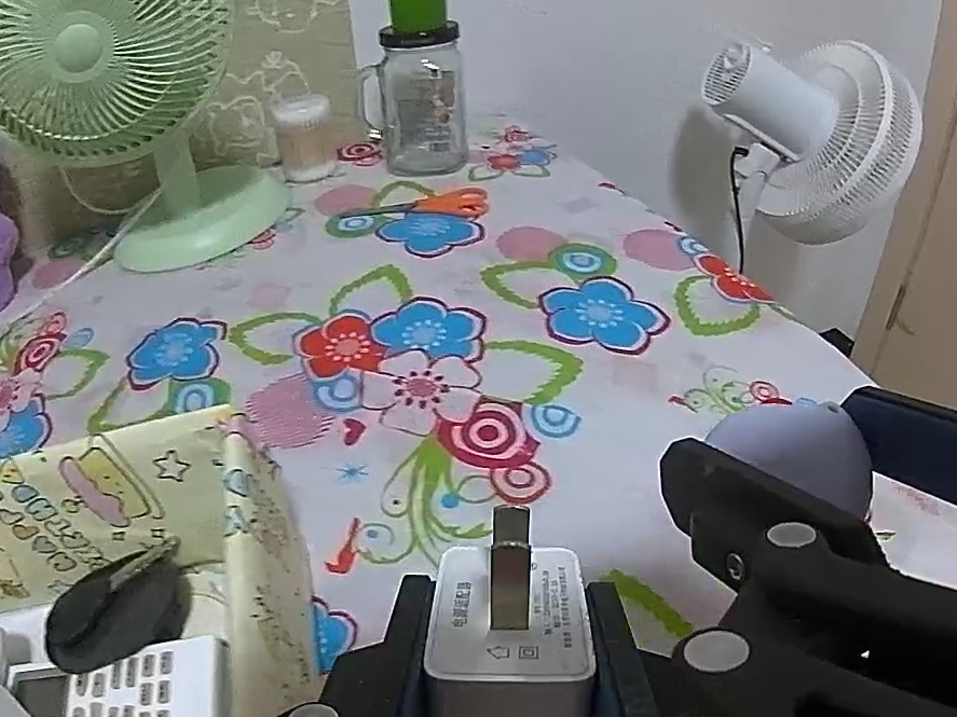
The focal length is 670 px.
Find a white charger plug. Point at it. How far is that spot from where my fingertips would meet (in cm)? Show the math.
Where the fingertips would meet: pixel (499, 598), depth: about 13.1 cm
White charger plug: pixel (510, 685), depth: about 8.6 cm
Forward = object depth - fingertip depth = 8.6 - 13.1 = -4.5 cm
Right of the fingertips: about 0.2 cm
Down from the fingertips: about 0.1 cm
Straight-line distance = sqrt(forward^2 + right^2 + down^2) = sqrt((-4.5)^2 + 0.2^2 + 0.1^2) = 4.5 cm
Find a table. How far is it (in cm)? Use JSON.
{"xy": [602, 275], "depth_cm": 45.8}
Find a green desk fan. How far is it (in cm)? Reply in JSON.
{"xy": [107, 60], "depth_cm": 33.2}
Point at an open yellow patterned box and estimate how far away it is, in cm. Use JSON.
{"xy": [62, 533], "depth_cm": 23.5}
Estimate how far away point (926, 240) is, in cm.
110.0
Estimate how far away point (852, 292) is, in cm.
131.3
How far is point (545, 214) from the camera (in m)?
0.525
